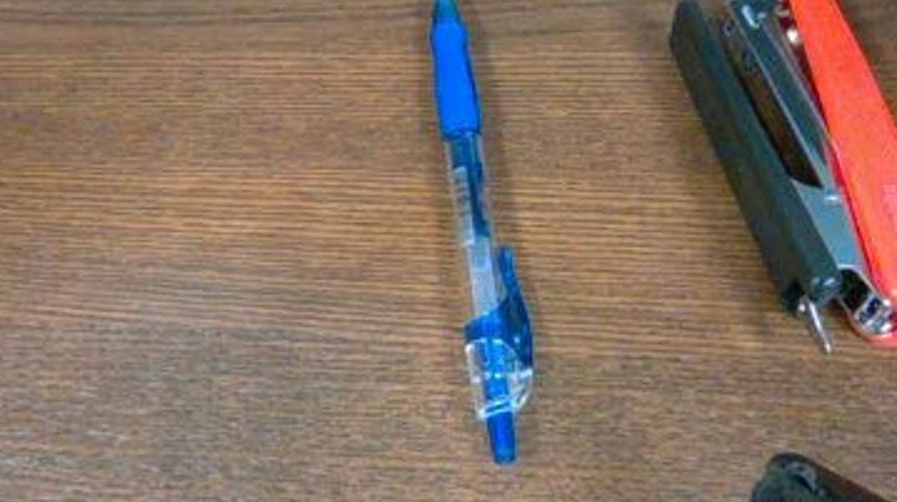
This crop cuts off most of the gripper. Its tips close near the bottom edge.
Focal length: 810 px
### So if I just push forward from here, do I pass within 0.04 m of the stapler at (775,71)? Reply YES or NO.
NO.

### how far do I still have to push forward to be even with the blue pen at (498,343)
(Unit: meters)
0.088

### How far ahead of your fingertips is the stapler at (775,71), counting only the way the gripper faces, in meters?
0.133

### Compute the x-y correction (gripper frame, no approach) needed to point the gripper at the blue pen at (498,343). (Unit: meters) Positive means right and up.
0.032, -0.041

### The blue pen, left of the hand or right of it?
right

